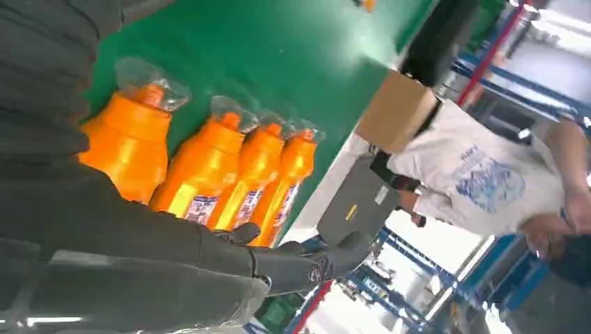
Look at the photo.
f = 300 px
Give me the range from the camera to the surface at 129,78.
24.4 centimeters
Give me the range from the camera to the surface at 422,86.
77.7 centimeters
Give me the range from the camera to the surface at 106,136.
23.3 centimeters
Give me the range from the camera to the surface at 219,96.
35.1 centimeters
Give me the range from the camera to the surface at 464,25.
77.8 centimeters
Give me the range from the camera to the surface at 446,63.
80.1 centimeters
